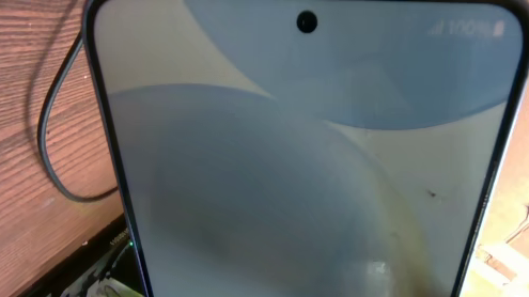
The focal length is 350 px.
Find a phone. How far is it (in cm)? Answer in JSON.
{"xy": [308, 115], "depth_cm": 6.4}
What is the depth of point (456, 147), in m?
0.07
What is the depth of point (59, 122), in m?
0.26
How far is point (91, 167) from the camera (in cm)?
32.5
